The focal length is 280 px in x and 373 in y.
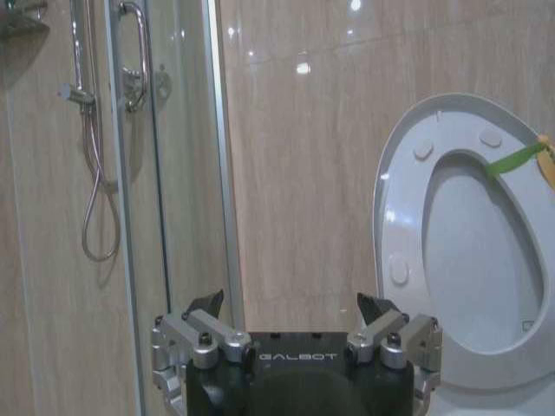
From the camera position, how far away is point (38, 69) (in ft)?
3.432

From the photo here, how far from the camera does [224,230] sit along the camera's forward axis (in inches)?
36.73

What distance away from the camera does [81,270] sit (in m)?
1.034

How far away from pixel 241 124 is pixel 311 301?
502 mm

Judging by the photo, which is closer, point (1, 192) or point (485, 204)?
point (485, 204)

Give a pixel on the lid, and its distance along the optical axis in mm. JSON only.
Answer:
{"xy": [472, 251], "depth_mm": 582}

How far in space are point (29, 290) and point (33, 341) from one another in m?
0.146

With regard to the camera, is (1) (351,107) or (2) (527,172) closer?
(2) (527,172)

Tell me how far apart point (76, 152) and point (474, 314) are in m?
1.268

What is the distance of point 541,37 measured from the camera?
79.9cm

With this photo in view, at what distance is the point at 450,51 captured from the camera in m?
0.843

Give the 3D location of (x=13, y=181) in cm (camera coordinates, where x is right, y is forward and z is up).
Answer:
(-101.8, 106.9, 8.5)

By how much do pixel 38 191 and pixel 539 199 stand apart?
1501 millimetres

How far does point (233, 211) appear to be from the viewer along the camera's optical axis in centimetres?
95.9

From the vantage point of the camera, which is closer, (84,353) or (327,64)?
(327,64)

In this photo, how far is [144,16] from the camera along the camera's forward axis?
552 millimetres

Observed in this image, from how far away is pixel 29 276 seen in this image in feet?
3.520

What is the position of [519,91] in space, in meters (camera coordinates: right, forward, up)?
(0.706, 0.815, 0.264)
